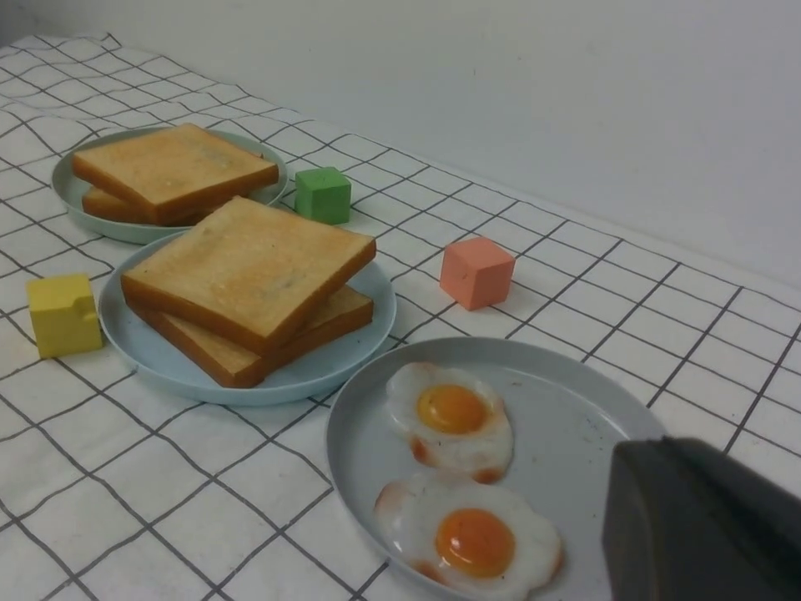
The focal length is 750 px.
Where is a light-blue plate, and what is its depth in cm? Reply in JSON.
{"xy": [324, 368], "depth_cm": 46.1}
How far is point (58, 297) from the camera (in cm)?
44.6
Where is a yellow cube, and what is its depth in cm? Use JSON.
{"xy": [64, 318], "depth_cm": 44.3}
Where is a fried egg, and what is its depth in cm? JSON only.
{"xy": [461, 527], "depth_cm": 35.8}
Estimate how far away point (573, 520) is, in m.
0.38
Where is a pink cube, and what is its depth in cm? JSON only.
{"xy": [476, 264], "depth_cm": 51.0}
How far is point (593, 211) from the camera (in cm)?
64.0
